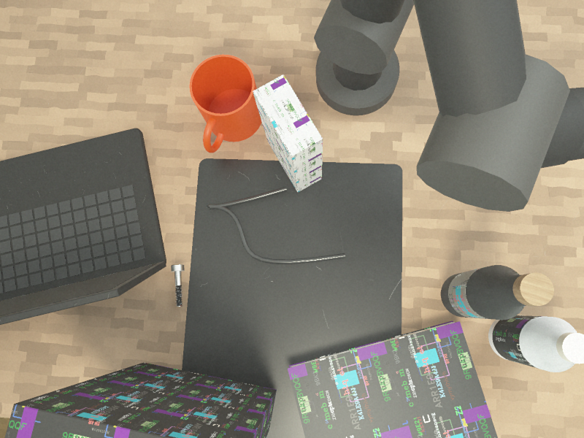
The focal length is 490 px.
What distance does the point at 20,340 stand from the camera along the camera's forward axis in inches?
27.19

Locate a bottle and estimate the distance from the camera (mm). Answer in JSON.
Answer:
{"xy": [494, 293], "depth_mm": 501}

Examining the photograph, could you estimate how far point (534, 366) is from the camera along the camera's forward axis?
1.799ft

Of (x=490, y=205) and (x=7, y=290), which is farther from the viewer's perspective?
(x=7, y=290)

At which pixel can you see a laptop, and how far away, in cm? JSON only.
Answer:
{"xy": [77, 225], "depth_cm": 70.3}

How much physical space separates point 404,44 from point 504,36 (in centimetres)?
41.3

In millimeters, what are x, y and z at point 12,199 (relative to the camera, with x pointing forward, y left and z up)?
(716, 413, 29)

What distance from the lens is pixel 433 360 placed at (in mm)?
624

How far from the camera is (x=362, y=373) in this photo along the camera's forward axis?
24.64 inches

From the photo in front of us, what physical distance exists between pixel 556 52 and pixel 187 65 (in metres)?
0.559

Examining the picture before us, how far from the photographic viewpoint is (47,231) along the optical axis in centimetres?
70.4

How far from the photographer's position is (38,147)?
742 mm

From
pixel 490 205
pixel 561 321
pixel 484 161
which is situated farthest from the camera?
pixel 561 321

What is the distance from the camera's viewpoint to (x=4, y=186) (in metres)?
0.720

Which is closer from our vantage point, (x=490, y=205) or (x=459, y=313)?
(x=490, y=205)

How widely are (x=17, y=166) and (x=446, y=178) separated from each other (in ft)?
2.059

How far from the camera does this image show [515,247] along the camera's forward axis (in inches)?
26.68

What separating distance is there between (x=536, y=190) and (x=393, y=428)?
384 millimetres

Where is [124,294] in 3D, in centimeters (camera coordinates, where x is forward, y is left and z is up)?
(69.4, 24.0, -10.8)

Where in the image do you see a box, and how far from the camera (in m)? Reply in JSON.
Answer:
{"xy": [290, 132], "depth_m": 0.542}
